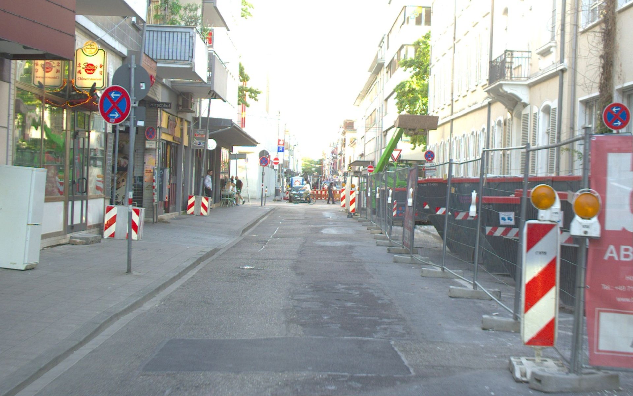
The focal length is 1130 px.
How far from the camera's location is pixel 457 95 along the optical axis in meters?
57.4

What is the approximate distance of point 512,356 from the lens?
1105cm

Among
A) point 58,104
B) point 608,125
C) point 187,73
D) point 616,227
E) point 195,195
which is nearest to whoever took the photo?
point 616,227

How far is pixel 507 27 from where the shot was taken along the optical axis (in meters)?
42.5

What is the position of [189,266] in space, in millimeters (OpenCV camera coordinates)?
(-2341, 1341, 21114)

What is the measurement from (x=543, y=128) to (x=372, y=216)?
630 inches

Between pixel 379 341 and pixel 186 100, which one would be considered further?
pixel 186 100

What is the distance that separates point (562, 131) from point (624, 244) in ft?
78.3

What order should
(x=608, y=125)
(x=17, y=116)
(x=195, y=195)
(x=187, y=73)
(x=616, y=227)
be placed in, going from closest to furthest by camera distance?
(x=616, y=227) < (x=17, y=116) < (x=608, y=125) < (x=187, y=73) < (x=195, y=195)

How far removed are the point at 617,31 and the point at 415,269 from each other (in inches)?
323

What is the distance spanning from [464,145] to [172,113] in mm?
22825

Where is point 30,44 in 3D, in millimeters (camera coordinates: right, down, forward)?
(-3738, -1952, 14887)

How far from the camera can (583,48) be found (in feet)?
99.3

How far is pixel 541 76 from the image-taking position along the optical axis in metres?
35.4

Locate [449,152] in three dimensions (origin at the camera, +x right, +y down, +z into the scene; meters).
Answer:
(7.23, -2.20, 60.31)

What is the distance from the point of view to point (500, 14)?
44.0 meters

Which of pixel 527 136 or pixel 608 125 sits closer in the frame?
pixel 608 125

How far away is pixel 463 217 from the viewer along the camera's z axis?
858 inches

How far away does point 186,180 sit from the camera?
41.9 meters

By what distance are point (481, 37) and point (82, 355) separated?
41.2 meters

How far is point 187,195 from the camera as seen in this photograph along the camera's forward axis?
42.0m

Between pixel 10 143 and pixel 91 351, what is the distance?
6.85 meters

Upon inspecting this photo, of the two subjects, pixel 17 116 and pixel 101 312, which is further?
pixel 17 116
